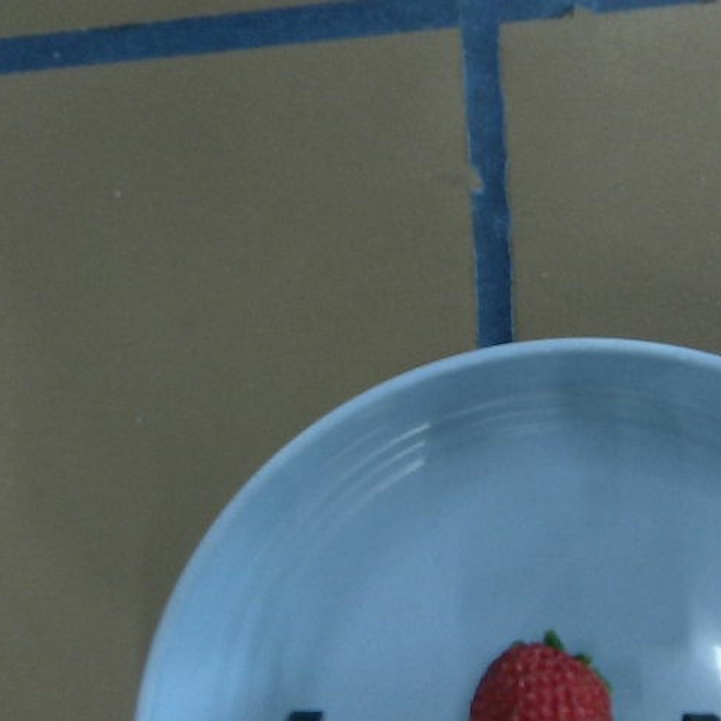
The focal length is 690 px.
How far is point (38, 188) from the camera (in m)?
0.18
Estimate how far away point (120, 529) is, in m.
0.18
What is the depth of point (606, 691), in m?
0.16
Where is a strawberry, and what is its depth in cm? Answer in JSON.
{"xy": [535, 682], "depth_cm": 16.0}
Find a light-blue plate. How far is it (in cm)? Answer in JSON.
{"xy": [661, 503], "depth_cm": 16.6}
